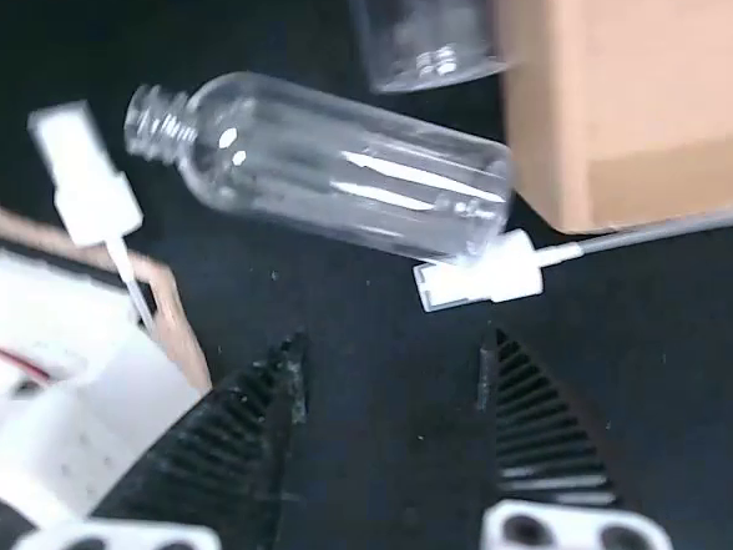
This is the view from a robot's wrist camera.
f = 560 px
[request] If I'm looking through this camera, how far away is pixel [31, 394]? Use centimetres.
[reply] approx. 20.8 centimetres
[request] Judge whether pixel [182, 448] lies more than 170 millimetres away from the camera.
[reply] no
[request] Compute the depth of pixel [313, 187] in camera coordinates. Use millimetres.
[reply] approx. 199 millimetres
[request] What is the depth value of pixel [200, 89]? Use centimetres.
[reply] approx. 18.7 centimetres
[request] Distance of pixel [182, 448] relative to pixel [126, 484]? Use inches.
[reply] approx. 0.4 inches
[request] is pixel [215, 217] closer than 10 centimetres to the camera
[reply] no
